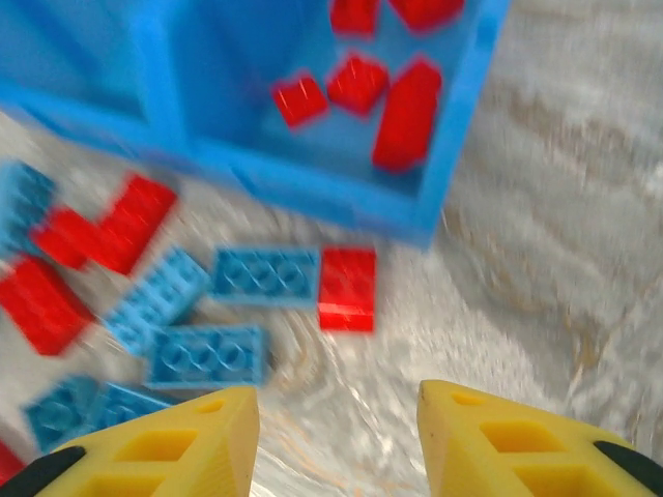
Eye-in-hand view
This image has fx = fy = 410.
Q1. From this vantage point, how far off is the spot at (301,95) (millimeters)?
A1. Estimated at 281 mm.

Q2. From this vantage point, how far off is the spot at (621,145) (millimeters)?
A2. Estimated at 255 mm.

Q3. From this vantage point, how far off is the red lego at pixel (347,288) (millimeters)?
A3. Estimated at 227 mm.

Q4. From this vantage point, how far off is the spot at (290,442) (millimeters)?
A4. Estimated at 224 mm.

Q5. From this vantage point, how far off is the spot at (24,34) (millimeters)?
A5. Estimated at 266 mm.

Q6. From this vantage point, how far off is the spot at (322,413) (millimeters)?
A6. Estimated at 227 mm.

